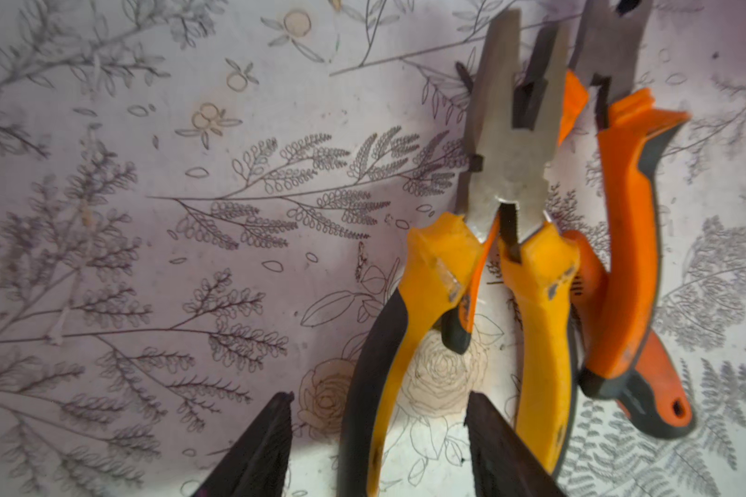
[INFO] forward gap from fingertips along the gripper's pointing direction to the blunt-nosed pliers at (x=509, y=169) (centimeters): 2.6
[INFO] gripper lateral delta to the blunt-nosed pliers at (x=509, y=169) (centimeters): right by 3.8
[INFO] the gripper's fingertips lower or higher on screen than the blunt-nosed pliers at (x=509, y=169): lower
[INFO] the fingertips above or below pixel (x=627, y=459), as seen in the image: above
